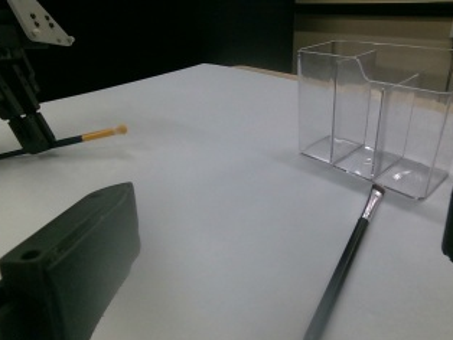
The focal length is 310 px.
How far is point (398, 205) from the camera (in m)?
0.236
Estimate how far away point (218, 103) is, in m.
0.472
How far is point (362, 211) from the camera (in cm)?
22.8
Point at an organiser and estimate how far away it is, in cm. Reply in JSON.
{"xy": [385, 92], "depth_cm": 22.2}
